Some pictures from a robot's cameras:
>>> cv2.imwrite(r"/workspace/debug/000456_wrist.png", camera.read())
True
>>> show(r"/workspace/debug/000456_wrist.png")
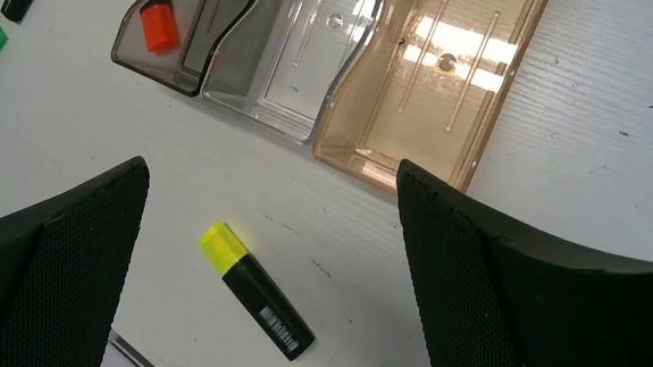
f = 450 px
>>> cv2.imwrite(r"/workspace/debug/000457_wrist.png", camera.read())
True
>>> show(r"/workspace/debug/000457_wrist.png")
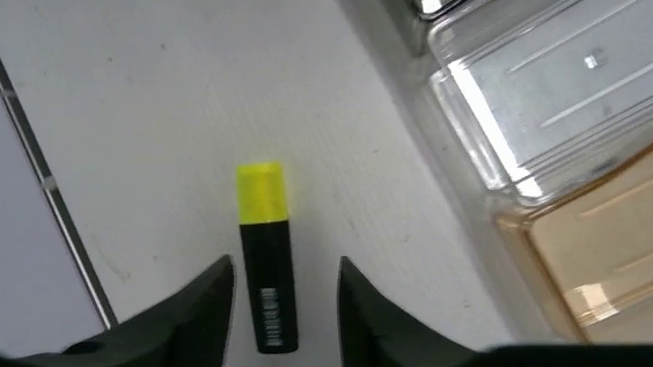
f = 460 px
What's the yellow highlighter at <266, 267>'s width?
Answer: About 2.6 cm
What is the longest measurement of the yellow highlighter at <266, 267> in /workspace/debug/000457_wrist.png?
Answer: About 10.5 cm
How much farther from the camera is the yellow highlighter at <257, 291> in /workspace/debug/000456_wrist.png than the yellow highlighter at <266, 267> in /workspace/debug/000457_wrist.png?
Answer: 6.2 cm
